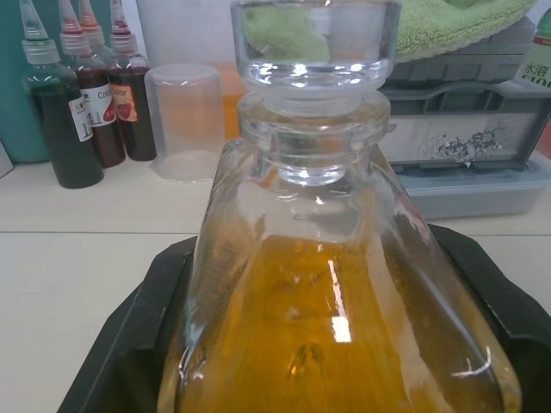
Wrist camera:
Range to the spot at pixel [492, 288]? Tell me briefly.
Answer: Close to 63mm.
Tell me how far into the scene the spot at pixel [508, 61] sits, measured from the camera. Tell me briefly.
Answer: It's 232mm away.
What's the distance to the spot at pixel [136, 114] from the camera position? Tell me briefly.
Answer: It's roughly 316mm from the lens.
